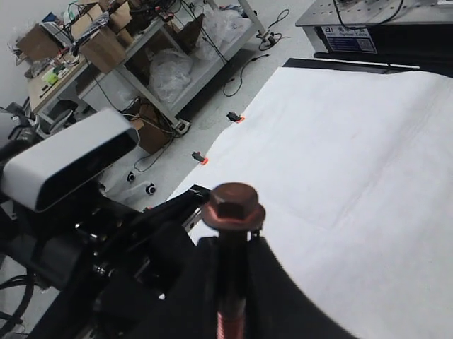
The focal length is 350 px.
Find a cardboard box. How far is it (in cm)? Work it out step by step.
Pixel: (102, 49)
Opposite edges: (91, 61), (117, 39)
Size in the image = √((117 - 91)² + (61 - 39)²) = 34 px
True size ≈ 22.1 cm
Distance from the camera = focal length × true size / size in the image = 350 × 22.1 / 34 = 227.5 cm
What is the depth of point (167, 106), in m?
2.739
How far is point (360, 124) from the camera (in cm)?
57.9
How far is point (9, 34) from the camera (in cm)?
378.6
